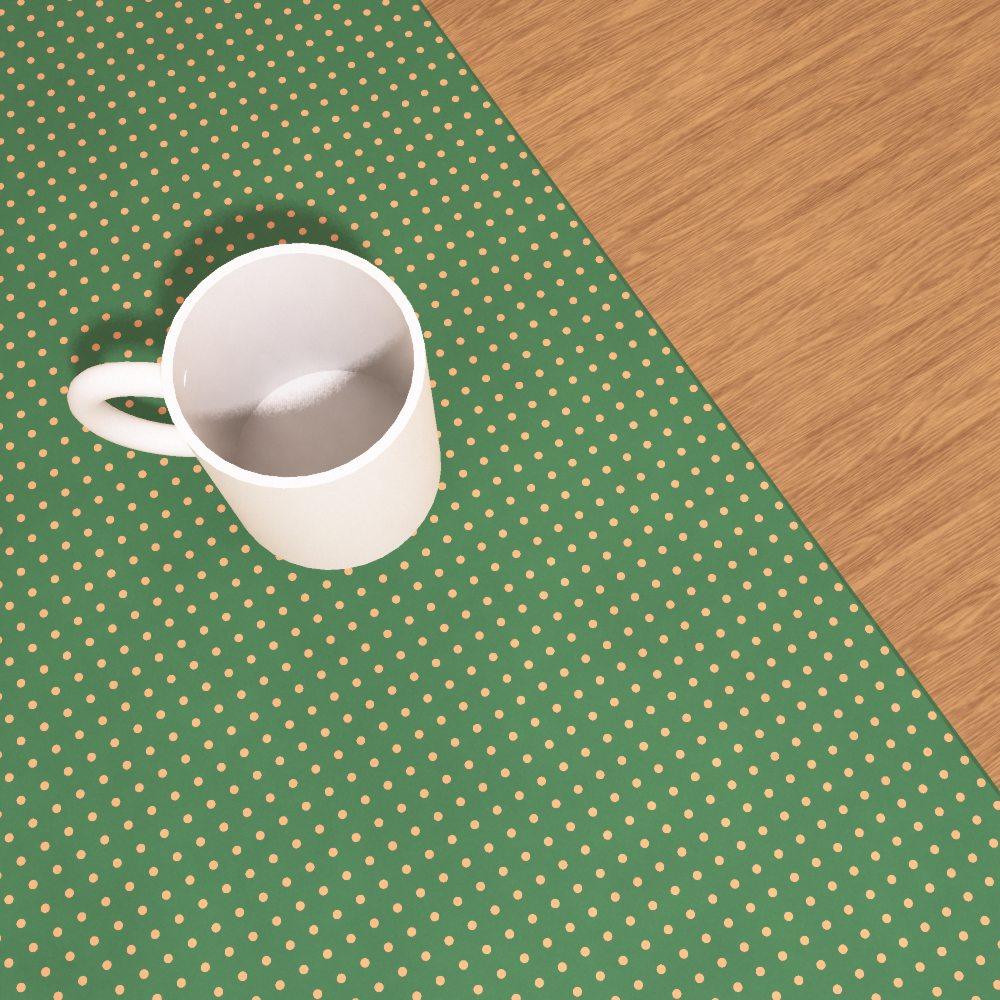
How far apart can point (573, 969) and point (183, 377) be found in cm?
20.9

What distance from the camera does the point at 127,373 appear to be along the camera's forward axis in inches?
14.72

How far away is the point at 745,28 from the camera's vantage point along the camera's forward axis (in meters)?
1.416

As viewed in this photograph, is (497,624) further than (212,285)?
Yes

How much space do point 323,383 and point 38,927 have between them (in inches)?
7.59

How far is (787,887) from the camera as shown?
409mm

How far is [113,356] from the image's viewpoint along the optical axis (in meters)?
0.461

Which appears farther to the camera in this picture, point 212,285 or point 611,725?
point 611,725

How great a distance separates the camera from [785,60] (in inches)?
55.28

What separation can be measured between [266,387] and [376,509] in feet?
0.258

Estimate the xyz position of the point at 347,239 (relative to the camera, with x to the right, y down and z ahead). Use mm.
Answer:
(-54, -92, 473)

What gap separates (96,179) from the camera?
0.481m

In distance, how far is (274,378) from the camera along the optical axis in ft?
1.459

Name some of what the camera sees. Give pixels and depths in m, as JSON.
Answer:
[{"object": "mug", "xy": [291, 402], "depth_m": 0.451}]

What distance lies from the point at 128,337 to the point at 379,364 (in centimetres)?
9.3

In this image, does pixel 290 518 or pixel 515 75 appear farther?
pixel 515 75

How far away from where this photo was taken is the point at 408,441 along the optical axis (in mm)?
370

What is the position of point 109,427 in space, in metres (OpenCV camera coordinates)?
(-0.119, -0.022, 0.408)
